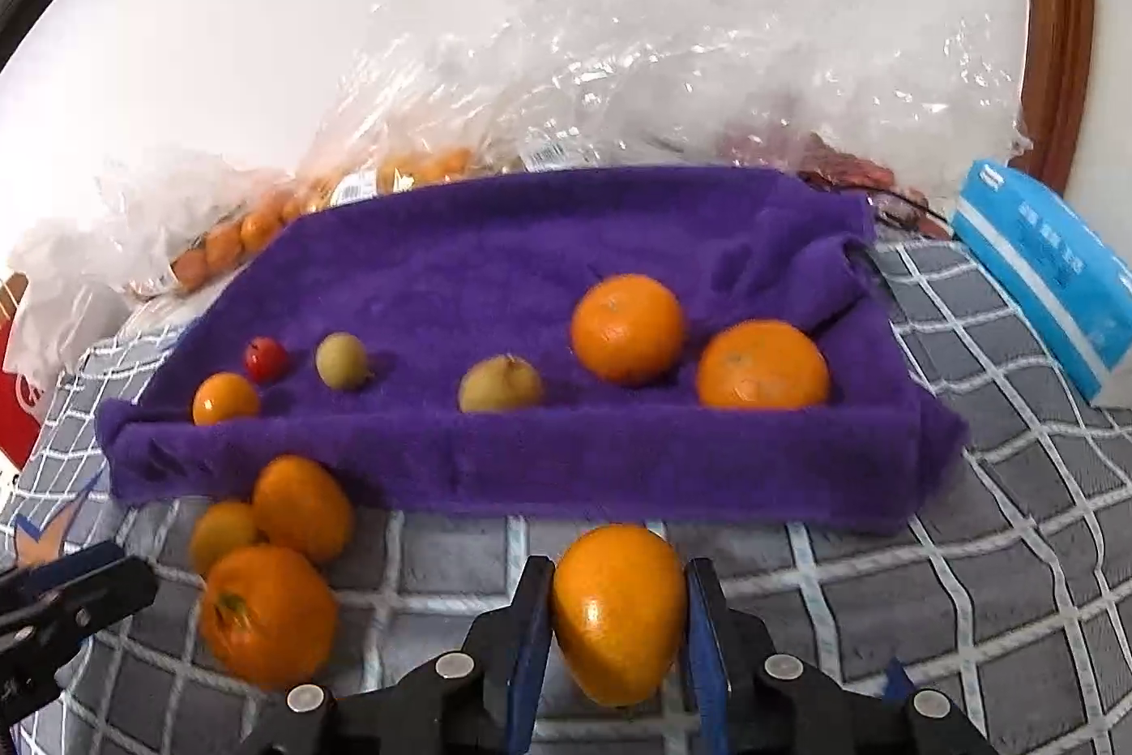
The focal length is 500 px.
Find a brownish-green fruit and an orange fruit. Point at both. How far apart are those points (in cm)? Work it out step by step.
Brownish-green fruit: at (500, 384), depth: about 15.8 cm
Orange fruit: at (619, 615), depth: about 9.6 cm
Offset across the image: about 6.6 cm
Depth offset = 15.8 - 9.6 = 6.2 cm
Total distance = sqrt(offset across the image^2 + depth offset^2) = sqrt(6.6^2 + 6.2^2) = 9.1 cm
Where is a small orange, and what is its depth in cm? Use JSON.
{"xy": [224, 398], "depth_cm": 16.4}
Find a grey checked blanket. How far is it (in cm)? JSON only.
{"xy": [1014, 583], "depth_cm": 11.6}
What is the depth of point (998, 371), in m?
0.179
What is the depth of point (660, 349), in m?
0.168
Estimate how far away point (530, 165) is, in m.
0.289
